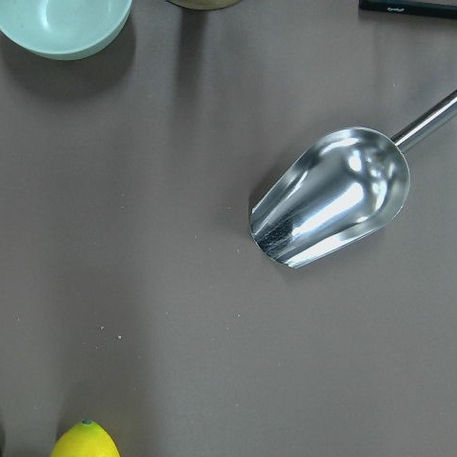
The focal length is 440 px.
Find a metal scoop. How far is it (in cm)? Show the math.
Pixel: (344, 189)
Endpoints: (353, 128), (396, 213)
Size in the image = √((396 − 353)² + (213 − 128)²) = 95 px
Real size ≈ 8.7 cm
Depth = focal length × real size / size in the image = 440 × 8.7 / 95 = 40.3 cm
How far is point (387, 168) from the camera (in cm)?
40.1
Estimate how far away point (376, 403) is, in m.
0.428
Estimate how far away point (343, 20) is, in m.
0.440
